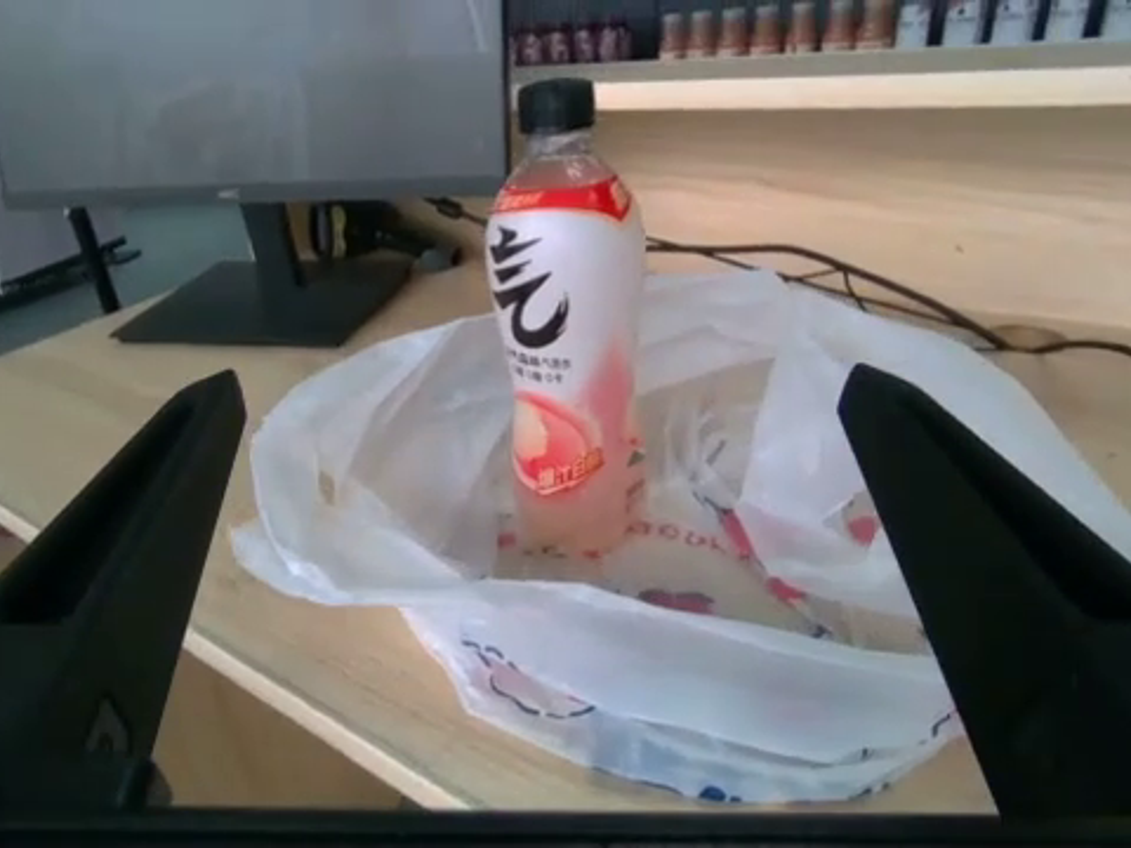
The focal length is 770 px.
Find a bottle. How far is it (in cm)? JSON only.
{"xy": [566, 243], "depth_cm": 29.5}
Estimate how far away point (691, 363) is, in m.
0.445
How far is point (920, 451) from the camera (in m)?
0.098
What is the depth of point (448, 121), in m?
0.583
